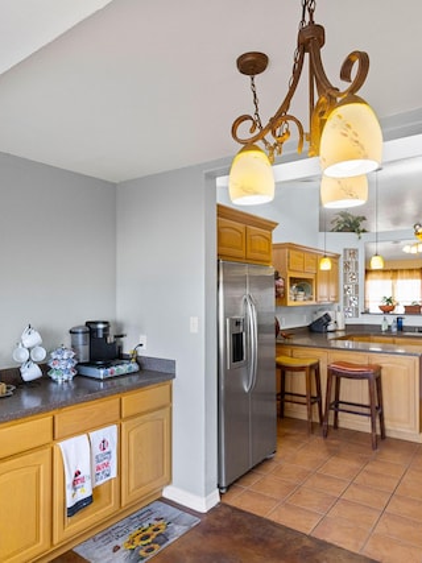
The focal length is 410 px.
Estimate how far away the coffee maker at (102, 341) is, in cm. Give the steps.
Opposite edges: (104, 320), (104, 362)
Real size ≈ 31.0 cm
Size in the image = 362 - 320 = 42 px
Depth = focal length * real size / size in the image = 410 * 31.0 / 42 = 302.6 cm
